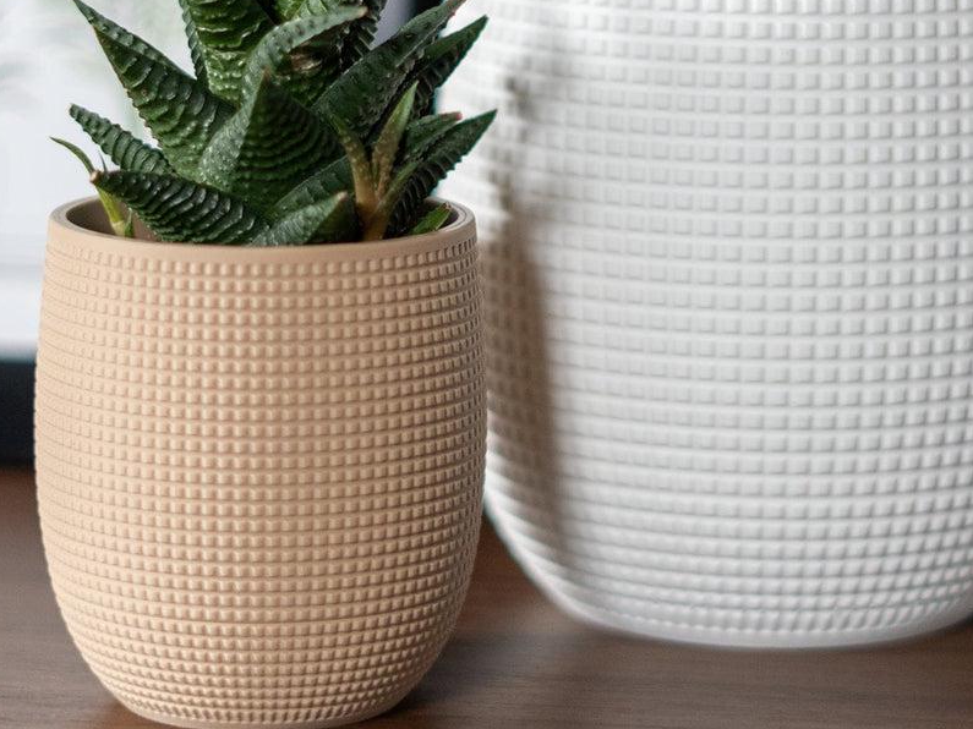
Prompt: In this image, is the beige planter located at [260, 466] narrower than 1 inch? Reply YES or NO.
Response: NO

